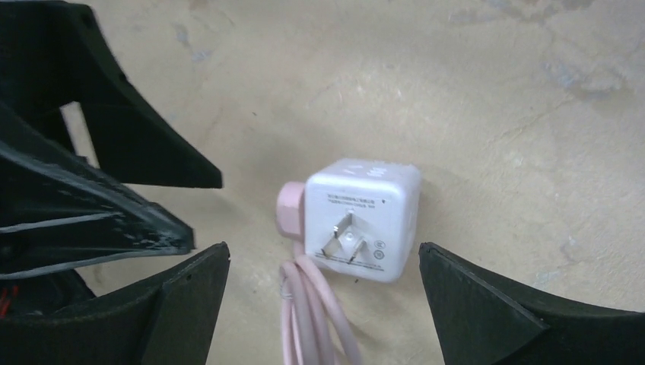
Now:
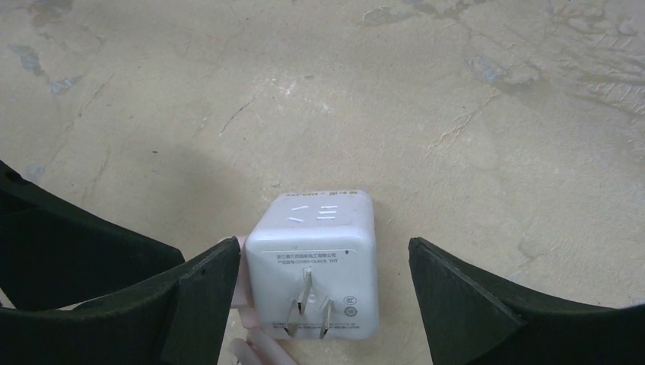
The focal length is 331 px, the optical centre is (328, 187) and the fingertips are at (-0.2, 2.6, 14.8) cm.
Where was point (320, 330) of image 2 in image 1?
[351, 266]
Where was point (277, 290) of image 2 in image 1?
[323, 224]
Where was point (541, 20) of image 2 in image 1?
[637, 30]
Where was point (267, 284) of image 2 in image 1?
[316, 217]
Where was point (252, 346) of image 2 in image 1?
[298, 268]
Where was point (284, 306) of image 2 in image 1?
[325, 239]
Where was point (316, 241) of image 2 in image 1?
[360, 188]
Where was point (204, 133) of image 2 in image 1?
[294, 104]
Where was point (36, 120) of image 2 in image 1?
[178, 80]
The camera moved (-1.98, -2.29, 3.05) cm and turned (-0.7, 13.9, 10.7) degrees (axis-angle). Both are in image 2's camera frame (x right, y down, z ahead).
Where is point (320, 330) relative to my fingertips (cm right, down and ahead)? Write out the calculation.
In image 1: (351, 266)
Lens distortion: small
Corrected for the turn = (351, 266) rotated by (0.7, -13.9, -10.7) degrees = (285, 264)
Shift in y = 264 - 330 = -66 px
Pixels from centre = 264 - 187 = 77 px
Depth = (focal length · move down - pixels from centre · move ahead) / shift = (331 · (-2.29) - 77 · 3.05) / (-66) = (-757.99 - 234.85) / (-66) = -992.84 / (-66) = 15.0 cm
Right of the camera = (x - centre x) · depth / focal length = (320 - 328) · 15.0 / 331 = -0.4 cm
Down from the camera = (y - centre y) · depth / focal length = (330 - 187) · 15.0 / 331 = 6.5 cm
Offset = (right, down, depth) - fingertips = (-0.4, 6.5, 15.0) - (-0.2, 2.6, 14.8) = (-0.2, 3.9, 0.2) cm
Between the fingers? no
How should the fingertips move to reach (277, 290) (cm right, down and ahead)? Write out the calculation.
In image 1: (323, 224)
Lens distortion: small
Corrected for the turn = (323, 224) rotated by (0.7, -13.9, -10.7) degrees = (248, 229)
Shift in y = 229 - 290 = -61 px
Pixels from centre = 229 - 187 = 42 px
Depth = (focal length · move down - pixels from centre · move ahead) / shift = (331 · (-2.29) - 42 · 3.05) / (-61) = (-757.99 - 128.1) / (-61) = -886.09 / (-61) = 14.5 cm
Right of the camera = (x - centre x) · depth / focal length = (277 - 328) · 14.5 / 331 = -2.2 cm
Down from the camera = (y - centre y) · depth / focal length = (290 - 187) · 14.5 / 331 = 4.5 cm
Offset = (right, down, depth) - fingertips = (-2.2, 4.5, 14.5) - (-0.2, 2.6, 14.8) = (-2.0, 1.9, -0.3) cm
Between the fingers? maybe
